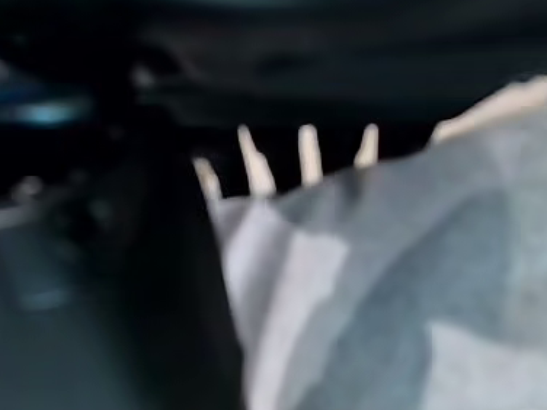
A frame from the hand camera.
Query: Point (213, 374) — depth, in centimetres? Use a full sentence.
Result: From the lens, point (213, 374) is about 7.7cm away.
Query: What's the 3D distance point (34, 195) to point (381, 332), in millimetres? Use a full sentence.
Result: A string stretched from point (34, 195) to point (381, 332) would measure 76mm.
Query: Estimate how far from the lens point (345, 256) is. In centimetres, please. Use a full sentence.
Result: Measured from the camera, point (345, 256) is 11.6cm away.
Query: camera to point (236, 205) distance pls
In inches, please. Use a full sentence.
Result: The camera sees point (236, 205) at a depth of 5.3in.
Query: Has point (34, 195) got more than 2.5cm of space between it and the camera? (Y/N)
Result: Y.
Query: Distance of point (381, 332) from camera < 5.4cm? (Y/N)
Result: N.
